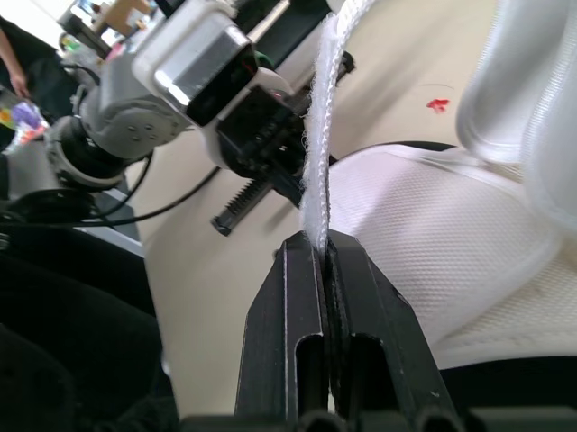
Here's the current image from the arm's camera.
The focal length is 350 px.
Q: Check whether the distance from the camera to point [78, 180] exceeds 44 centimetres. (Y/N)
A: N.
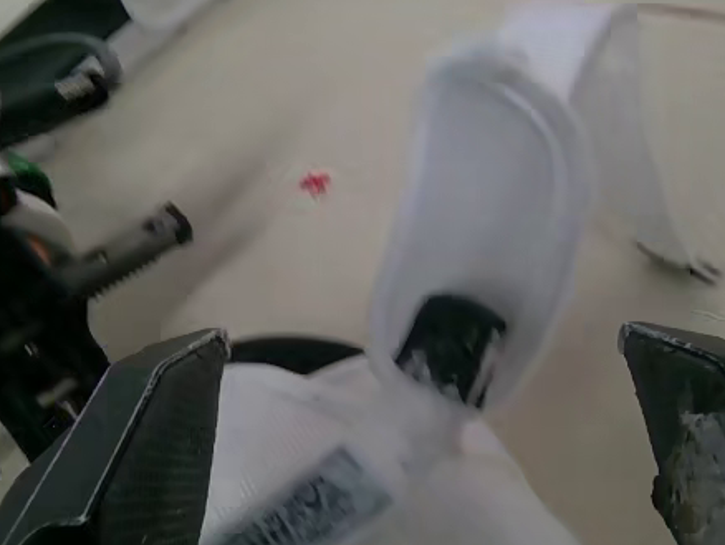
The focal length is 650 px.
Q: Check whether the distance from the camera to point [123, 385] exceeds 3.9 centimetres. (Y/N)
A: Y.
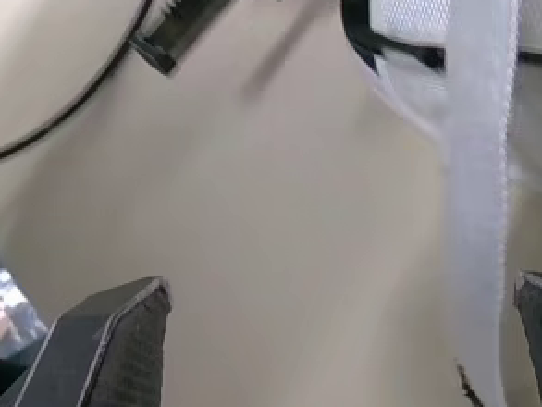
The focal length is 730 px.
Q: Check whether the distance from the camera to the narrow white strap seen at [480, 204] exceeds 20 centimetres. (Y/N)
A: N.
